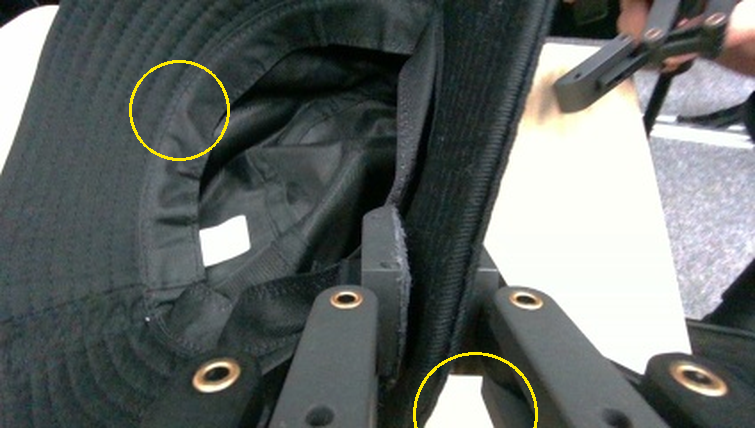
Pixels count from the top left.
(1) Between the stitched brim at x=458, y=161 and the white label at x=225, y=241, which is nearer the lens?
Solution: The stitched brim
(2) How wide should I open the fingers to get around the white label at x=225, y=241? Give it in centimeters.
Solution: About 2.9 centimetres
